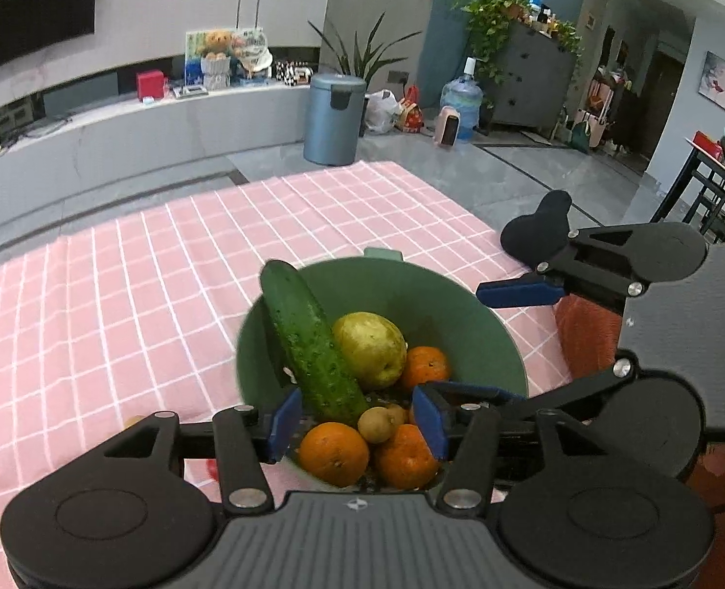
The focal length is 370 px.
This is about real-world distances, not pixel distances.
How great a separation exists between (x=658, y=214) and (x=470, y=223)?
7.663 feet

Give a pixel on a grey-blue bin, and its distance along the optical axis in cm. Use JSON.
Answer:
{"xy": [333, 120], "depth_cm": 141.9}

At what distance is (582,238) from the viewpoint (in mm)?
169

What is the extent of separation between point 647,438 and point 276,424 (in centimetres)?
12.4

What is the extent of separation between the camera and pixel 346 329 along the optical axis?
0.265 metres

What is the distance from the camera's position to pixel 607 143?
139.72 inches

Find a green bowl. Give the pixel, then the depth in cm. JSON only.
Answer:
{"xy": [453, 301], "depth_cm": 29.2}

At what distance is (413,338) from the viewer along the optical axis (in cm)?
32.0

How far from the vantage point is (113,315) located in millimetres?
304

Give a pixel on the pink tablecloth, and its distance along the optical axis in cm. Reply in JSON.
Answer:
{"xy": [135, 296], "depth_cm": 32.8}

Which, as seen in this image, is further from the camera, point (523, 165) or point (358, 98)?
point (523, 165)

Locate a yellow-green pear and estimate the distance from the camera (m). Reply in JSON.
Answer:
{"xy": [372, 347], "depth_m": 0.255}

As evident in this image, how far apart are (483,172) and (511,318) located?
5.523 feet

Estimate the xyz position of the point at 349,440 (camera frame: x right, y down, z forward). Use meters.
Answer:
(-0.008, 0.089, 0.210)

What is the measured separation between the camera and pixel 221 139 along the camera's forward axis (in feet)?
4.874

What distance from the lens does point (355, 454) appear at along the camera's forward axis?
0.207 metres

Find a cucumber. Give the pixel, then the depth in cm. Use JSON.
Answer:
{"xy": [311, 345], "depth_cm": 22.8}

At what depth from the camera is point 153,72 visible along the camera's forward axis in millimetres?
1244

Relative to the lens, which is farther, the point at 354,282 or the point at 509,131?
the point at 509,131

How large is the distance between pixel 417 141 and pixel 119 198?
5.374ft

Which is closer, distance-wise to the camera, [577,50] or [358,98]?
[358,98]

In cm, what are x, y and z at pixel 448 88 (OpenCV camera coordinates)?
(56.8, -134.8, 206.5)

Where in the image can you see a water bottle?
[463,100]
